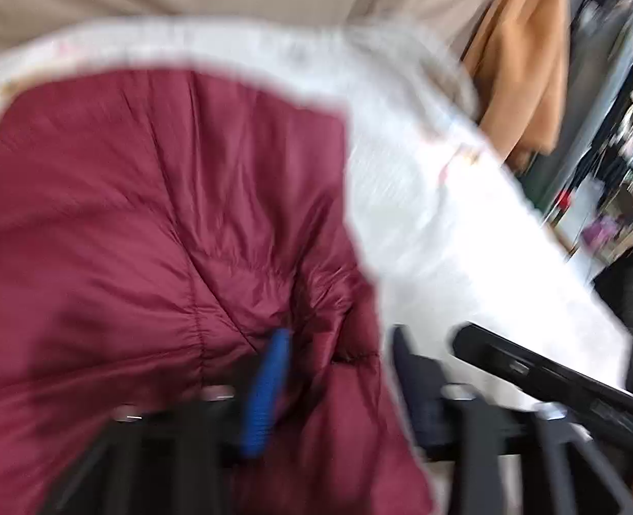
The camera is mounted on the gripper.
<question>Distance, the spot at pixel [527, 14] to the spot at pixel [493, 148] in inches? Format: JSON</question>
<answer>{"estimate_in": 14}</answer>
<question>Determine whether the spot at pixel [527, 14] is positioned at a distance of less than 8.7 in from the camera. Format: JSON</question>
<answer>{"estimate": false}</answer>
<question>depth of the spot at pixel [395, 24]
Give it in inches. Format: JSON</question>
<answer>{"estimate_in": 18}</answer>
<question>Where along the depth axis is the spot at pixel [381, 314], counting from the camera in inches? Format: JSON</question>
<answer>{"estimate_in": 9}</answer>
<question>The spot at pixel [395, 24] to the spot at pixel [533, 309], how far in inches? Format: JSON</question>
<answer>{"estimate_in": 21}</answer>
